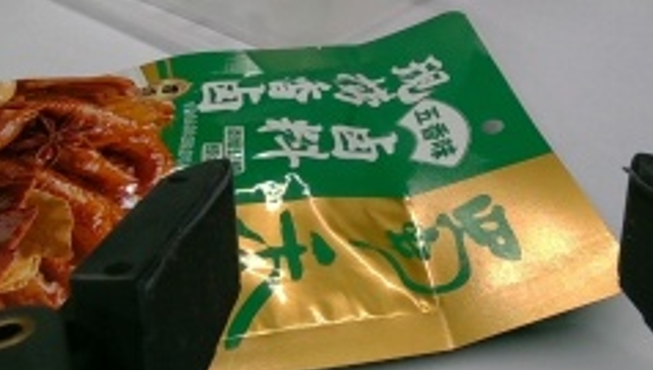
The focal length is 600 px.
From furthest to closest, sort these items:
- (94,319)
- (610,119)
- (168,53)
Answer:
(168,53) > (610,119) > (94,319)

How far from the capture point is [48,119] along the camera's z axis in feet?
0.767

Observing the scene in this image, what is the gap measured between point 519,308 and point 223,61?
0.166 m

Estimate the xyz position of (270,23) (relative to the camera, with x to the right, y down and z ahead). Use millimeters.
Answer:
(-26, -77, 284)

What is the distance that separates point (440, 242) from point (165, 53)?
18.7 cm

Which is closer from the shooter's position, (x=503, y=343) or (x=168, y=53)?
(x=503, y=343)

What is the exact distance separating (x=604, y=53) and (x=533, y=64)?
41 millimetres

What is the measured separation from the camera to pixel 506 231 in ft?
0.571

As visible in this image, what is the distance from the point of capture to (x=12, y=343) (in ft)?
0.216

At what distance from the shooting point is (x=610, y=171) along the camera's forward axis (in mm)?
218

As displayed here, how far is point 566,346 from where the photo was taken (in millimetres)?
163

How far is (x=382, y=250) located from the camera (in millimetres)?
179

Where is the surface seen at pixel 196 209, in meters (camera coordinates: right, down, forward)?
(-0.017, 0.003, 0.083)

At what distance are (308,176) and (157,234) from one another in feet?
0.415

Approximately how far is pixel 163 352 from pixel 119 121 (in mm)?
175

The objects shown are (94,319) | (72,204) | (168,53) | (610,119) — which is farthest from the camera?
(168,53)

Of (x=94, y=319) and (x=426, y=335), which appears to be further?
(x=426, y=335)

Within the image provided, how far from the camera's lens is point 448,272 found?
171mm

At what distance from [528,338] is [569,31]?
0.203 metres

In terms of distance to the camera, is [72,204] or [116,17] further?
[116,17]

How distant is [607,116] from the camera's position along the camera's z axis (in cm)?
24.6

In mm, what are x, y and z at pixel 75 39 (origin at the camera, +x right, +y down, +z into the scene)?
(-129, -76, 317)

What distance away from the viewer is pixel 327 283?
0.173m
